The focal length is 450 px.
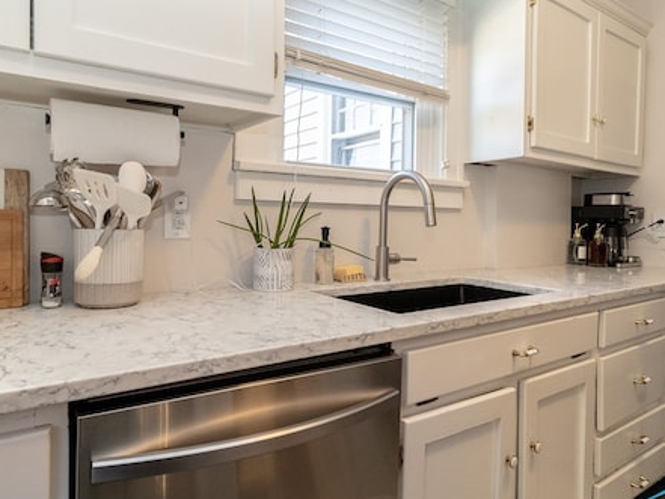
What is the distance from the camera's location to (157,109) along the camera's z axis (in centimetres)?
116

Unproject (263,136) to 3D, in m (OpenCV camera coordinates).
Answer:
(-0.23, -0.38, 1.50)

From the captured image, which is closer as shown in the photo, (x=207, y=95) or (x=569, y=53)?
(x=207, y=95)

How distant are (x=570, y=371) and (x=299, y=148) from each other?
44.9 inches

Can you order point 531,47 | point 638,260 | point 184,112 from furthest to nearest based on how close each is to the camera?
1. point 638,260
2. point 531,47
3. point 184,112

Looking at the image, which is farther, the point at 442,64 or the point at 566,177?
the point at 566,177

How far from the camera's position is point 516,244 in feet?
7.38

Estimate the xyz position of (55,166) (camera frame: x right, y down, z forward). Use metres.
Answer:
(-0.71, -0.21, 1.13)

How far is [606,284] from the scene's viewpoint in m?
1.71

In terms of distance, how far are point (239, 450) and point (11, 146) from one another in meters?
0.91

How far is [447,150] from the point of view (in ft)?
6.60

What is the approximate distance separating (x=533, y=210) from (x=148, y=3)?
1.99 meters

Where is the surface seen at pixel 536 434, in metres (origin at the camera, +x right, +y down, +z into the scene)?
(0.58, 0.53, 1.32)

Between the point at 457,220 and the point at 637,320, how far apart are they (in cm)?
75

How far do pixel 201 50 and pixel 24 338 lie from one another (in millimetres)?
704

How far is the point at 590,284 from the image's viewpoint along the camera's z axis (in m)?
1.70

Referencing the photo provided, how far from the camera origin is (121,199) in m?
1.02

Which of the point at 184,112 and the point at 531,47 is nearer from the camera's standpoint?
the point at 184,112

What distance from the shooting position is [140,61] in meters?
0.95

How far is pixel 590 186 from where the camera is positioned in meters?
2.65

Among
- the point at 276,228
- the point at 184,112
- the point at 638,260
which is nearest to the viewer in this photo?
the point at 184,112

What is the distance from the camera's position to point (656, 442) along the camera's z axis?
185 centimetres

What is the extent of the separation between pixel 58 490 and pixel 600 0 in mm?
2663
